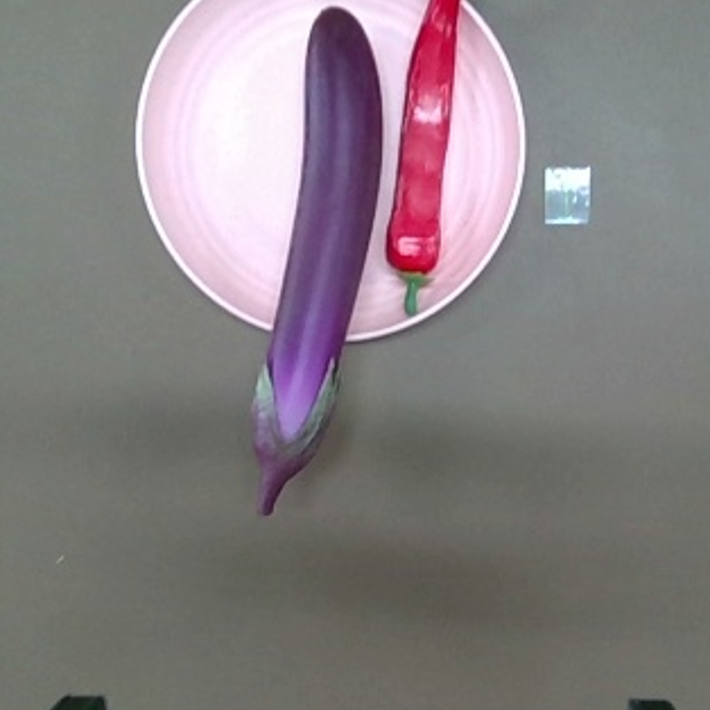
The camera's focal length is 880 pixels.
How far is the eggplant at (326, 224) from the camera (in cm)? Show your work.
Real span ≈ 22.7 cm
Endpoints: (287, 481), (358, 21)
Span in the image = √((358 - 287)² + (481 - 21)²) = 465 px
Distance from the camera = focal length · real span / span in the image = 880 · 22.7 / 465 = 43.0 cm
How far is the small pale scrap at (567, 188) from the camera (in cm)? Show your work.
Real span ≈ 3.0 cm
Endpoints: (567, 168), (567, 224)
Span in the image = 224 - 168 = 56 px
Distance from the camera = focal length · real span / span in the image = 880 · 3.0 / 56 = 47.1 cm
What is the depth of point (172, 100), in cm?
45.3
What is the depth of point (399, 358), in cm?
48.3
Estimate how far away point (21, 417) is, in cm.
48.5
